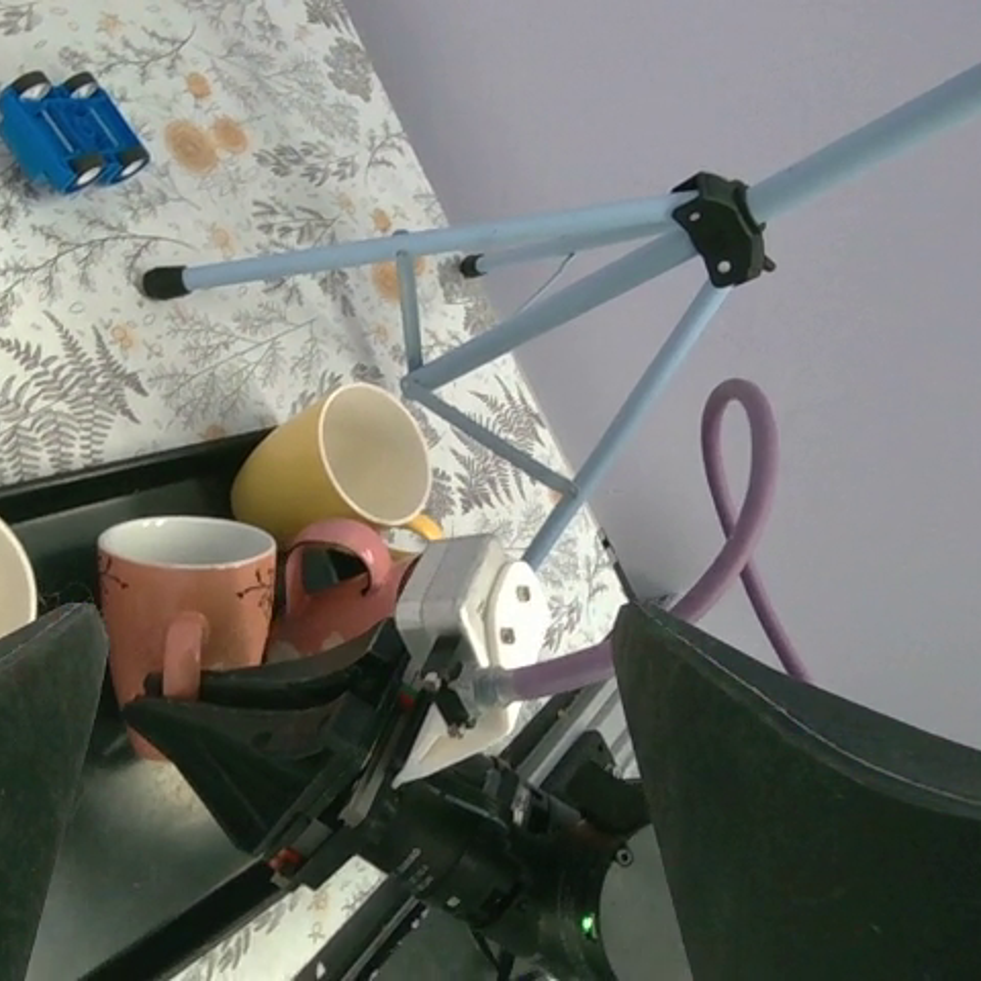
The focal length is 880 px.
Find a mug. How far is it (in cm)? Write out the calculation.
Pixel: (338, 464)
Endpoints: (242, 469), (425, 451)
Span in pixels = √((425 - 242)² + (469 - 451)²) = 184 px
Real span ≈ 10.5 cm
Depth = focal length · real span / span in pixels = 880 · 10.5 / 184 = 50.2 cm
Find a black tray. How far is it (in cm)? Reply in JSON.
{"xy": [152, 890], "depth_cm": 42.9}
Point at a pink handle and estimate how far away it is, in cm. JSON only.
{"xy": [332, 532], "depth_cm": 44.2}
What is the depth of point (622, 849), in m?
0.254
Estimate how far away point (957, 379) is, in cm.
64.6
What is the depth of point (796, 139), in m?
0.648
